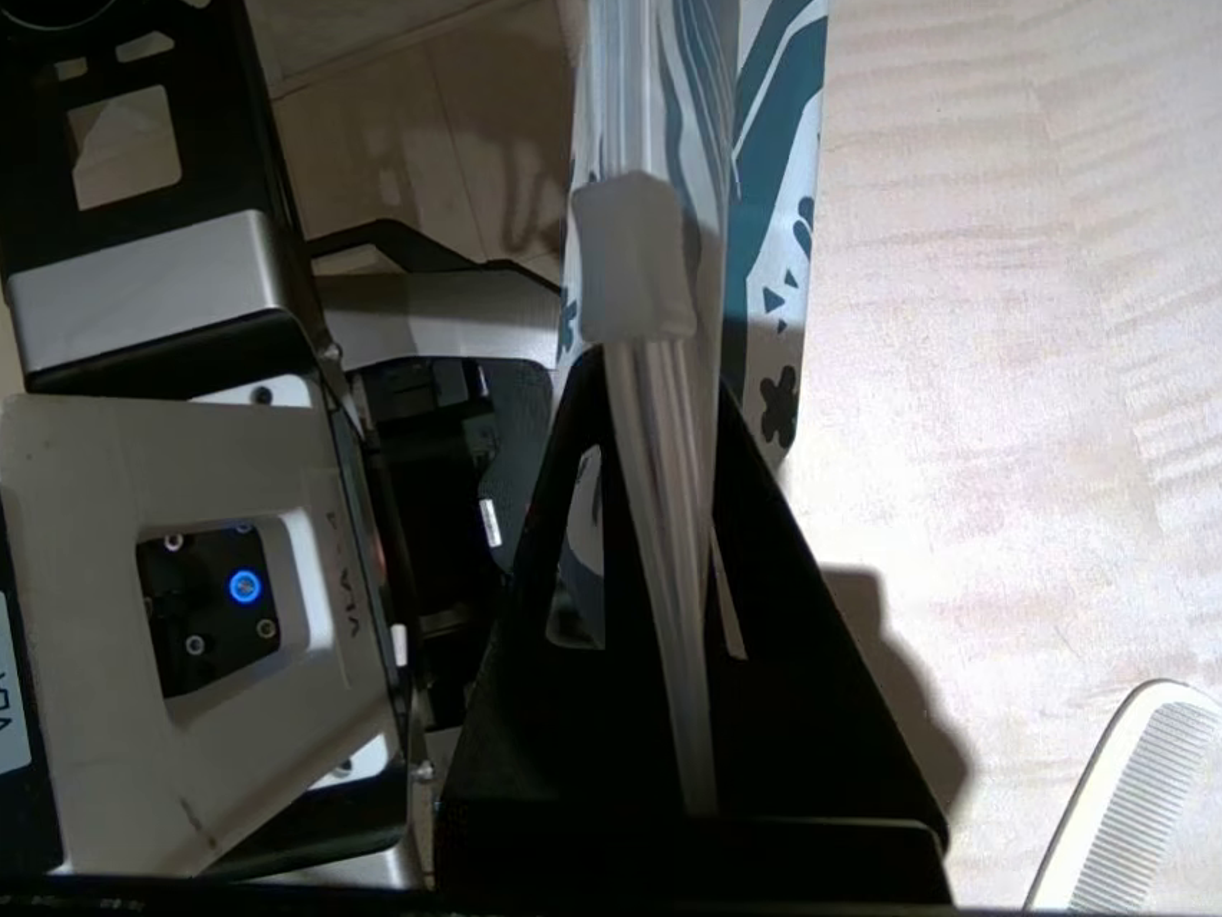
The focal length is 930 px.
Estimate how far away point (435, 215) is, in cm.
110.1
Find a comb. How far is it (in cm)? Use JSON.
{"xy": [1126, 788], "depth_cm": 25.4}
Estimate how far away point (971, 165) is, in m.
0.274
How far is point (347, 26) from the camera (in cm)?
114.8
